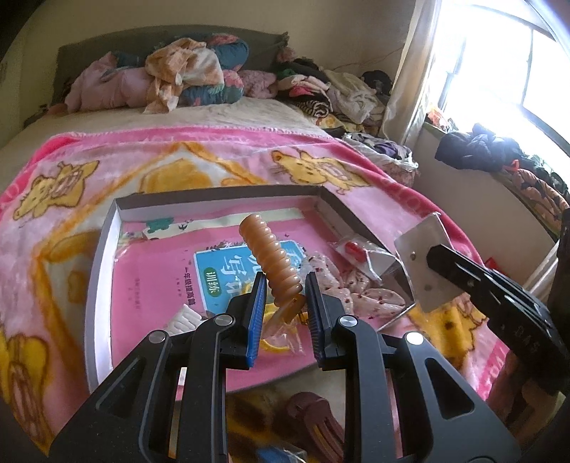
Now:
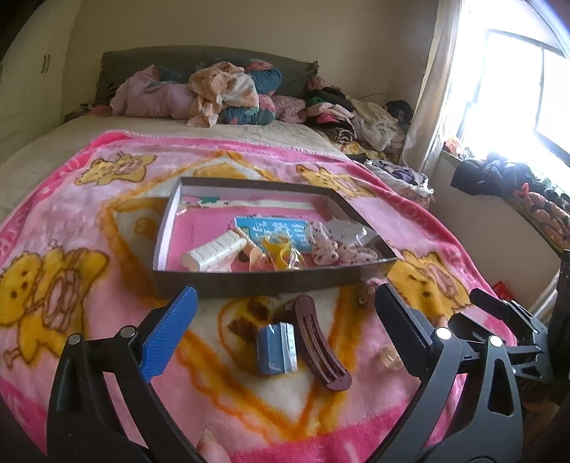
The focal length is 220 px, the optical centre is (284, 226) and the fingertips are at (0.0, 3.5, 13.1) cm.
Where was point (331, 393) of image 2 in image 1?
out of view
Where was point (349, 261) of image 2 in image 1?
[368, 316]
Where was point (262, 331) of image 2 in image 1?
[265, 457]
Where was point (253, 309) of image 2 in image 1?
[243, 416]
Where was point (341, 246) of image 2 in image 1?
[355, 294]
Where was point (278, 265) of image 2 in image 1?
[271, 351]
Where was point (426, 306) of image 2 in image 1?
[450, 342]
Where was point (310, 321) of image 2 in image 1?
[325, 423]
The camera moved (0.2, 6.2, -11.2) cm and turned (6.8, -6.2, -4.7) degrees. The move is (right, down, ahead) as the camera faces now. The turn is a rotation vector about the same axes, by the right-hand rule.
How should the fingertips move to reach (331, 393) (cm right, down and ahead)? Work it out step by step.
In image 1: out of view, so can't triangulate
Estimated depth ≈ 15.4 cm
Right of the camera ≈ 4.3 cm
Down from the camera ≈ 15.2 cm
From the fingertips = (right, down, depth) − fingertips = (4.3, 15.2, 15.4) − (0.0, 3.5, 13.1) = (4.3, 11.7, 2.3) cm
If I closed now, would that point be between the fingertips? no
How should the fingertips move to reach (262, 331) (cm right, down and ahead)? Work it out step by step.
In image 1: (265, 457)
Lens distortion: too large to triangulate
Estimated depth ≈ 16.8 cm
Right of the camera ≈ -1.9 cm
Down from the camera ≈ 8.8 cm
From the fingertips = (right, down, depth) − fingertips = (-1.9, 8.8, 16.8) − (0.0, 3.5, 13.1) = (-1.9, 5.3, 3.7) cm
If I closed now, would that point be between the fingertips? no
